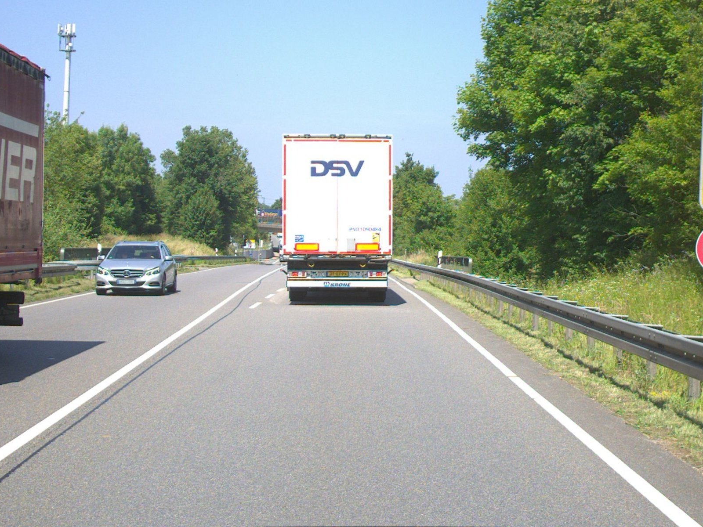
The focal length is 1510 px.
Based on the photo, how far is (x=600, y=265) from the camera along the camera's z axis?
44.5 m

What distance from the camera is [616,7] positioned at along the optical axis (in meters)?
44.8

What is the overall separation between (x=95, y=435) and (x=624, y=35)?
34.4 metres

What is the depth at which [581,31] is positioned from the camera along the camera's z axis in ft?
147

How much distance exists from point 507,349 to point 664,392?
20.0 feet

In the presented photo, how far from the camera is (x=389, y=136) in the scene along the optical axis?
112 feet

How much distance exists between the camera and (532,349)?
70.0 ft

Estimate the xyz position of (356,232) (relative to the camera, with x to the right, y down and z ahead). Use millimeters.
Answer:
(118, -706, 34587)

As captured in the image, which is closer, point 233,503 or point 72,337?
point 233,503

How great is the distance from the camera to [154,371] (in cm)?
1710

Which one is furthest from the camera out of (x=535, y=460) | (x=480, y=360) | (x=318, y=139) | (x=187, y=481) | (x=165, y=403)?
(x=318, y=139)

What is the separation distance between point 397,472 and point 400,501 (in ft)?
3.66

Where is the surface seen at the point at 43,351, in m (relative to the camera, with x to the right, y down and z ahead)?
(-4.05, 1.15, 19.87)

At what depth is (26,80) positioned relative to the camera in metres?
17.7

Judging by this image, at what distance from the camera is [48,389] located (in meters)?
14.9

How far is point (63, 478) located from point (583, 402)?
21.4 feet

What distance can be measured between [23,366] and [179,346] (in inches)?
147

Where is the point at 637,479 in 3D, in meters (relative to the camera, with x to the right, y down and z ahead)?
(1.87, 1.40, 9.82)

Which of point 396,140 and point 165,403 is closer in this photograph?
point 165,403

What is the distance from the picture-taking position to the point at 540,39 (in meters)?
51.0

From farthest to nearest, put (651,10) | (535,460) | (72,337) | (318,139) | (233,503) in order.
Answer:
1. (651,10)
2. (318,139)
3. (72,337)
4. (535,460)
5. (233,503)

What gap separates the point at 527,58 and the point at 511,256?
80.8 ft

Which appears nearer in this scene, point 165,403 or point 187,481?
point 187,481
